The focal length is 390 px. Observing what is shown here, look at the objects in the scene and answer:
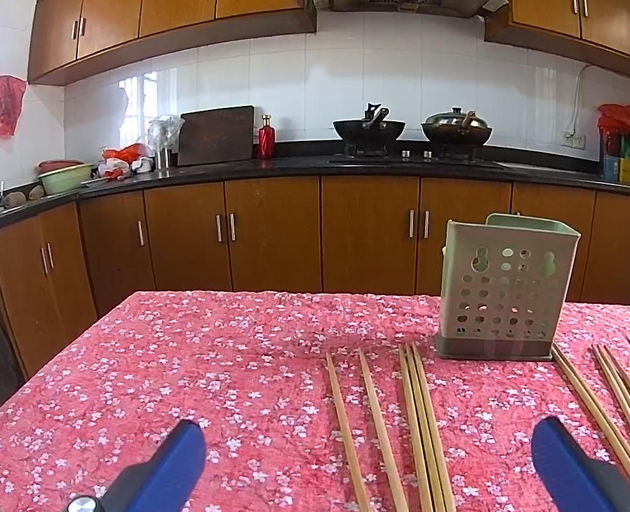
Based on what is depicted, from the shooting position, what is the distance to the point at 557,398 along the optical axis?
0.287 metres

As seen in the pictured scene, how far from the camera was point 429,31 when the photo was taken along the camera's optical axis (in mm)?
1749

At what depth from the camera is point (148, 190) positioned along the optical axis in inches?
60.35

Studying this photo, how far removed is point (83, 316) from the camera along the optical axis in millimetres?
1610

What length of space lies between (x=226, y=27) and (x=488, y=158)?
1477 millimetres

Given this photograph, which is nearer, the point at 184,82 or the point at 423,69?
the point at 423,69

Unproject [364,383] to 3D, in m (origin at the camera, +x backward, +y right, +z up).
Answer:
(-0.338, 0.043, -0.114)

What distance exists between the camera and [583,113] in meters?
1.734

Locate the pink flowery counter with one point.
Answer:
(244,409)

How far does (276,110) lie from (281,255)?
2.784 feet

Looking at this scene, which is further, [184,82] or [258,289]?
[184,82]

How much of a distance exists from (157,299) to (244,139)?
1.526 meters

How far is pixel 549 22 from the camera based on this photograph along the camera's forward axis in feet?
4.384

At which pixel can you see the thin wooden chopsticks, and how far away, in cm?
[420, 460], 23.5 cm

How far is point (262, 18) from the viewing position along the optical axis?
1.553 meters

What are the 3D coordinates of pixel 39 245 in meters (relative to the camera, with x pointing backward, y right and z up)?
(-1.321, -1.131, 0.091)

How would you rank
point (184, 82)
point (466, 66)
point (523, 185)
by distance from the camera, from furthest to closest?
point (184, 82) > point (466, 66) > point (523, 185)

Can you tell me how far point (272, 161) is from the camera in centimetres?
168.6

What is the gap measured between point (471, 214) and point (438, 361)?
1.202 meters
